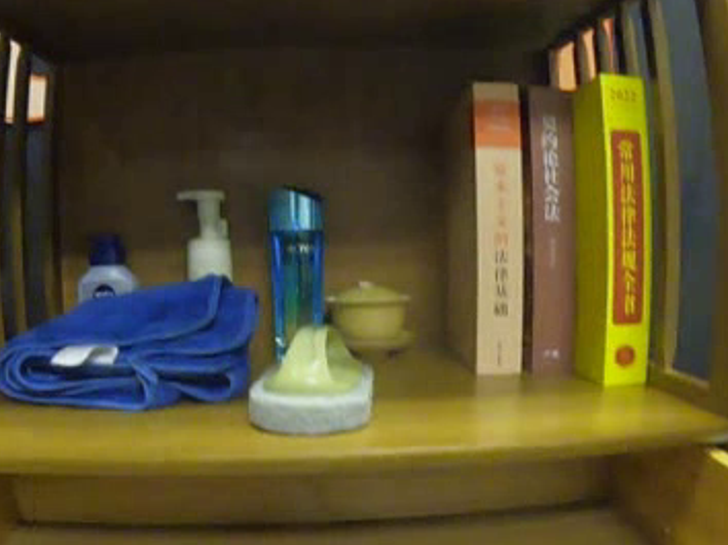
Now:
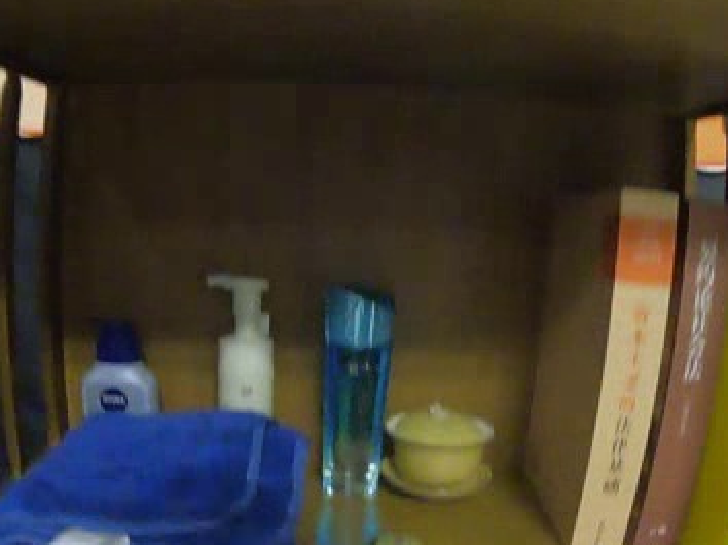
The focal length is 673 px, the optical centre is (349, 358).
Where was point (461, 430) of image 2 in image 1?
[386, 296]
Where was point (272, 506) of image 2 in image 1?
[230, 323]
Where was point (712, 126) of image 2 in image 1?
[564, 50]
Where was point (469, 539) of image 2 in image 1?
[397, 374]
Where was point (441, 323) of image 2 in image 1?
[364, 224]
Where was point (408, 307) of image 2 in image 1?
[335, 208]
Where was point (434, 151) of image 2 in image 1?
[347, 92]
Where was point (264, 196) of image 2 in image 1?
[217, 134]
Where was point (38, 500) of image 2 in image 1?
[45, 335]
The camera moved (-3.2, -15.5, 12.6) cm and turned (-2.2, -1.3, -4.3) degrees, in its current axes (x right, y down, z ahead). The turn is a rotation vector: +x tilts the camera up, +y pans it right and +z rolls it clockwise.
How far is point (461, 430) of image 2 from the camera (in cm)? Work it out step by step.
Same point in image 1: (386, 296)
Lens distortion: too large to triangulate
Depth: about 51.4 cm
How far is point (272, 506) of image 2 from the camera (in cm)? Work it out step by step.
Same point in image 1: (230, 323)
Lens distortion: too large to triangulate
Depth: about 39.1 cm
